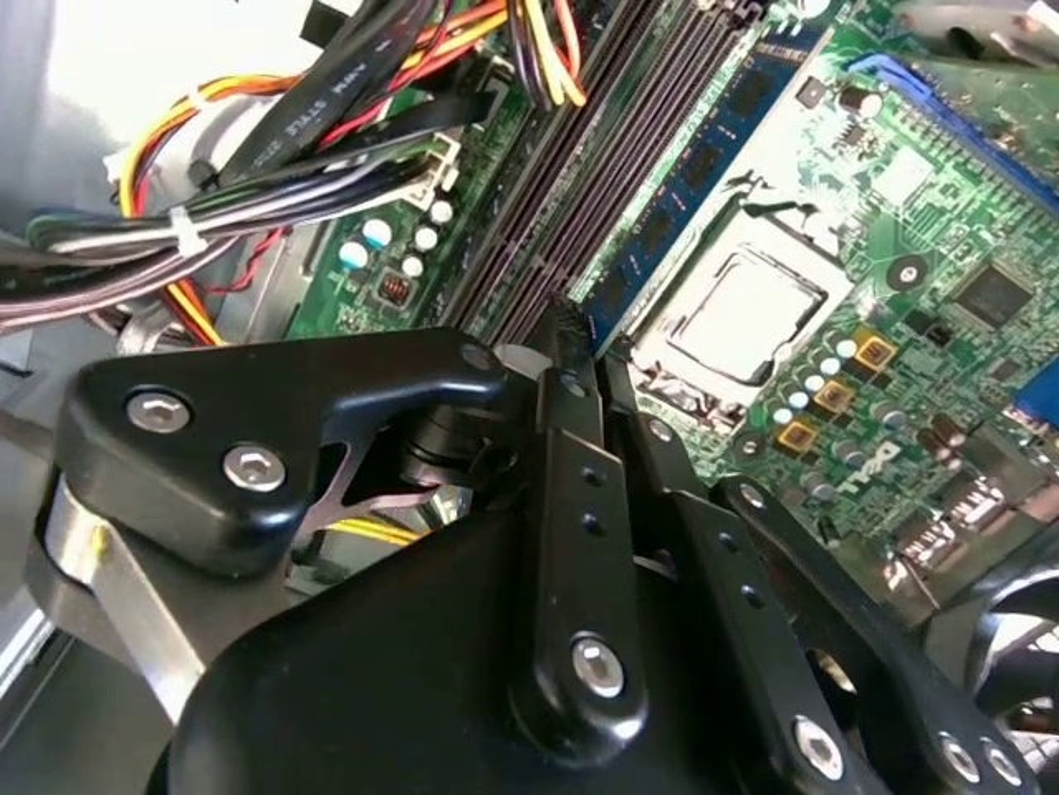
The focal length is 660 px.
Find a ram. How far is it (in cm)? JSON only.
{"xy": [689, 199], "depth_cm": 14.8}
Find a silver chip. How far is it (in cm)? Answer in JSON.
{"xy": [755, 317], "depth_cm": 19.8}
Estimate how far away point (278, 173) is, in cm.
12.2
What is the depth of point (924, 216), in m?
0.188
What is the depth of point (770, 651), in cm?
7.5
